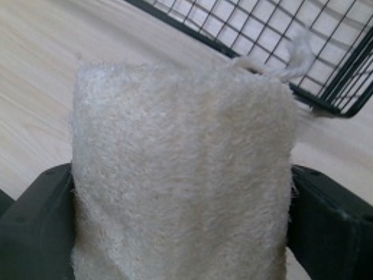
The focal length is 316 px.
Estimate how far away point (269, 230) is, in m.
0.078
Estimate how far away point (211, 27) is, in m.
0.216
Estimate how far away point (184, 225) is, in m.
0.073
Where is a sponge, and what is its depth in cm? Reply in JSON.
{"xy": [180, 208], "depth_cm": 7.1}
